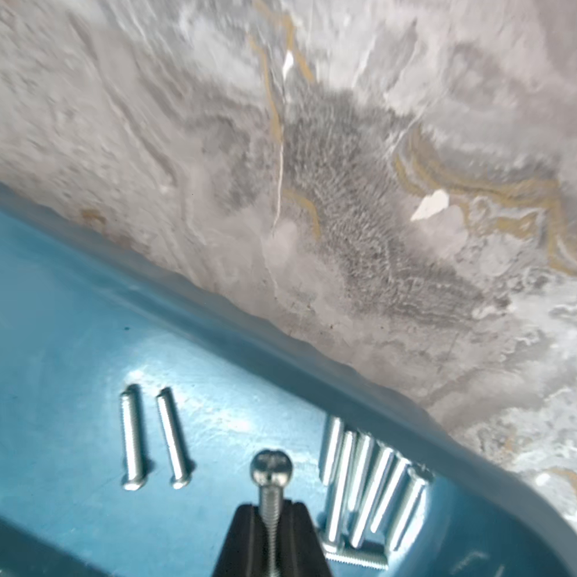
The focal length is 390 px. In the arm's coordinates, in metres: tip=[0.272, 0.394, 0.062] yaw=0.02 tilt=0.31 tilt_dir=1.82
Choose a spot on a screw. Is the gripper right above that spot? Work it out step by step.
Screw: at (267, 476)
Going straight down, the gripper lands at: (289, 428)
Error right in the image ≈ -0.003 m
Error up in the image ≈ 0.016 m (measured in the arm's xy plane; from this camera angle, the point appears below the landing spot)
Image right, in the arm's axes = (cos(yaw), sin(yaw)) = (cos(0.02), sin(0.02)) = (1.000, 0.020)
Image up, in the arm's axes = (-sin(yaw), cos(yaw)) = (-0.020, 1.000)
Move = error right * image right + error up * image up = -0.003 * (1.000, 0.020) + 0.016 * (-0.020, 1.000) = (-0.003, 0.016) m
Target = tip + move = (0.272, 0.394) + (-0.003, 0.016) = (0.269, 0.410) m
Length of the move = sqrt((-0.003)^2 + 0.016^2) = 0.016 m
Lined up (within 0.02 m)? 0.016 < 0.02, so yes
